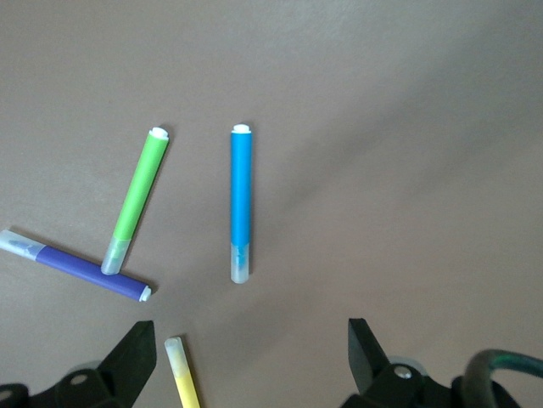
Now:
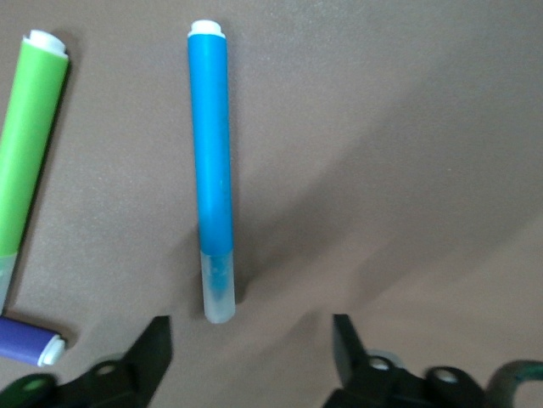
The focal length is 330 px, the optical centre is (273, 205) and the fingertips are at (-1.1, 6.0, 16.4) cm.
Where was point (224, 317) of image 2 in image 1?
[242, 280]
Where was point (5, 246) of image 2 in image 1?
[126, 235]
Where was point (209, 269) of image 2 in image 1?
[235, 253]
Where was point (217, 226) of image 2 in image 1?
[241, 230]
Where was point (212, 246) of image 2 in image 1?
[238, 241]
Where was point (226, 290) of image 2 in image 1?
[244, 265]
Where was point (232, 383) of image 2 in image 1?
[244, 320]
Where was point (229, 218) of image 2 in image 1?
[248, 227]
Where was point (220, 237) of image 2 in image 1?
[242, 236]
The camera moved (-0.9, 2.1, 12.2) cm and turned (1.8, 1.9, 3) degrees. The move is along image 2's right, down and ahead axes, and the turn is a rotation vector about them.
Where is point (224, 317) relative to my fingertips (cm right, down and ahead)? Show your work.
Same point in image 1: (242, 280)
Lens distortion: small
With the camera's turn undone = (242, 280) rotated by (-1.8, -1.9, -3) degrees = (235, 293)
Disparity in y = 293 - 317 = -24 px
Pixels from centre = 293 - 205 = 88 px
Depth = (focal length * move down - pixels from centre * move ahead) / disparity = (330 * 2.1 - 88 * 12.2) / (-24) = (693 - 1073.6) / (-24) = -380.6 / (-24) = 15.9 cm
Right of the camera = (x - centre x) * depth / focal length = (224 - 273) * 15.9 / 330 = -2.4 cm
Down from the camera = (y - centre y) * depth / focal length = (317 - 205) * 15.9 / 330 = 5.4 cm
Offset = (right, down, depth) - fingertips = (-2.4, 5.4, 15.9) - (-1.1, 6.0, 16.4) = (-1.3, -0.6, -0.5) cm
If I closed now, would that point be between the fingertips? yes
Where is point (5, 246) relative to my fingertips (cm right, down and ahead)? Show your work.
Same point in image 1: (126, 235)
Lens distortion: small
With the camera's turn undone = (126, 235) rotated by (-1.8, -1.9, -3) degrees = (114, 254)
Disparity in x = 114 - 5 = 109 px
Pixels from centre = 114 - 273 = -159 px
Depth = (focal length * move right - pixels from centre * move ahead) / disparity = (330 * (-0.9) - (-159) * 12.2) / 109 = (-297 - (-1939.8)) / 109 = 1642.8 / 109 = 15.1 cm
Right of the camera ≈ -12.5 cm
Down from the camera ≈ 1.9 cm
Offset = (right, down, depth) - fingertips = (-12.5, 1.9, 15.1) - (-1.1, 6.0, 16.4) = (-11.4, -4.1, -1.3) cm
If I closed now, would that point be between the fingertips? no
